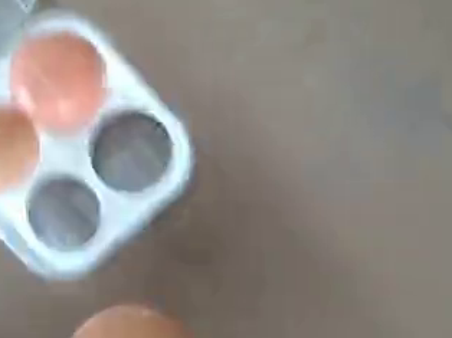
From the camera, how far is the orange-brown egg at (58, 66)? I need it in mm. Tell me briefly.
Looking through the camera, the orange-brown egg at (58, 66) is about 235 mm away.
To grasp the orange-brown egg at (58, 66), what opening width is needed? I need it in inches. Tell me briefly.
Edge to edge, the orange-brown egg at (58, 66) spans 1.6 in.
